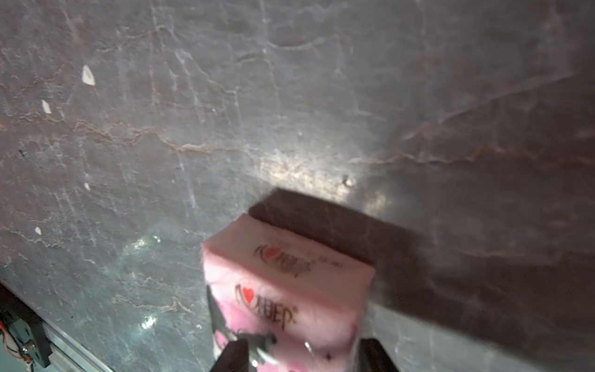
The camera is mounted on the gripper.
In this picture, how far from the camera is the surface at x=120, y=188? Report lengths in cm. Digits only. 16.2
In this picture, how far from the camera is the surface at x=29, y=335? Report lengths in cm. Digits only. 32.5
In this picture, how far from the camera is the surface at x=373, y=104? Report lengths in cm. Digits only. 8.5
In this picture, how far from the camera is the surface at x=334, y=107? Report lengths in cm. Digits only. 9.1
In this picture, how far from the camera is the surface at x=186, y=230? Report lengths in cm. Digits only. 14.7
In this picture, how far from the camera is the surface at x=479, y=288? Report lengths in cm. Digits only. 9.0
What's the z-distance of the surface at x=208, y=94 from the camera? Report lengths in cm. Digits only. 11.1
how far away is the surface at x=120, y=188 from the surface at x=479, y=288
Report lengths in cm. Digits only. 16.2
